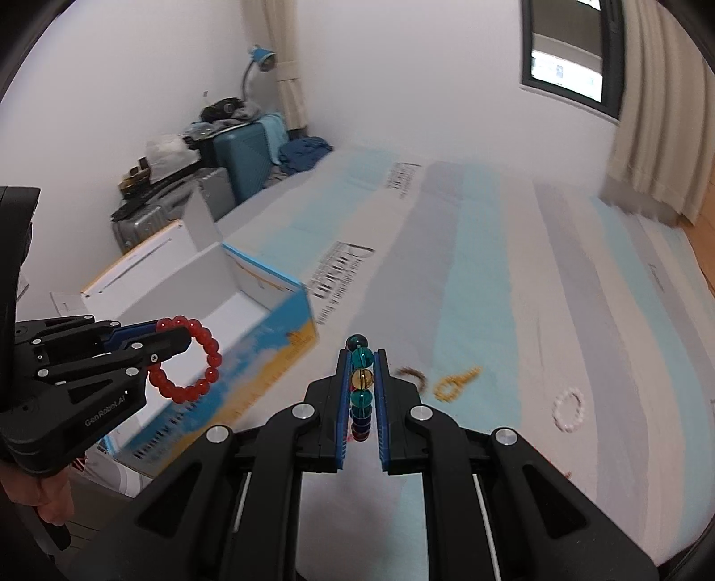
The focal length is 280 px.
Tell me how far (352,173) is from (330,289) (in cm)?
65.5

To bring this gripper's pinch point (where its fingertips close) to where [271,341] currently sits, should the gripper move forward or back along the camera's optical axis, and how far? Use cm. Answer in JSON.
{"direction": "forward", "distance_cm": 21.4}

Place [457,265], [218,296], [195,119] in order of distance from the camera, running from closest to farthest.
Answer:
[218,296], [457,265], [195,119]

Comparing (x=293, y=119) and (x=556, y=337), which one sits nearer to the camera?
(x=556, y=337)

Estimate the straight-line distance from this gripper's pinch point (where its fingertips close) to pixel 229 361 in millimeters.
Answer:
231

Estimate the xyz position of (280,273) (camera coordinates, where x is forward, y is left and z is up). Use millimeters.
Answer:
(376, 119, 25)

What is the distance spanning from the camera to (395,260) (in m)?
0.619

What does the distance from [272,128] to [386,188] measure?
59.2 centimetres

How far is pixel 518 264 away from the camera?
606 mm

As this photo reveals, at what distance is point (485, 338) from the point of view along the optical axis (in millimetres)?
443

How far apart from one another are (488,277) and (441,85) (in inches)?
34.29

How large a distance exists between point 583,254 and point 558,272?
18.5 centimetres

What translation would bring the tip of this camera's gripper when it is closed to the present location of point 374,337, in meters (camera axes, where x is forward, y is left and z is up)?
(0.321, -0.015, -0.040)

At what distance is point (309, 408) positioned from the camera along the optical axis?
7.6 centimetres

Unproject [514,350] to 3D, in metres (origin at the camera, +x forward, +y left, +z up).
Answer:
(0.419, -0.258, -0.102)

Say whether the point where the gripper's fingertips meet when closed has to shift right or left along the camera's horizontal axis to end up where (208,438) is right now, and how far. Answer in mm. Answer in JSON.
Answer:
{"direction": "left", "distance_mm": 43}

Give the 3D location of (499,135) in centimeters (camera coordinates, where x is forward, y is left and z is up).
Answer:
(92.8, -56.6, 65.6)

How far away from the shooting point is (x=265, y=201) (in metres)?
0.892

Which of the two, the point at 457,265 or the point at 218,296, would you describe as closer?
the point at 218,296

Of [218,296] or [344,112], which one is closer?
[218,296]

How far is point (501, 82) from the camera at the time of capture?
77.4 cm

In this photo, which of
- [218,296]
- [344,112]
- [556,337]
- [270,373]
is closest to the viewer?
[270,373]

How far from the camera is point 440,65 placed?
81.1cm

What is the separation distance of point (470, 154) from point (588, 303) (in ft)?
2.703

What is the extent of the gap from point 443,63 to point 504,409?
3.939ft

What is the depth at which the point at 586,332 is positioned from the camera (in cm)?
43.2

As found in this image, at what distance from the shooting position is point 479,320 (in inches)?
18.73
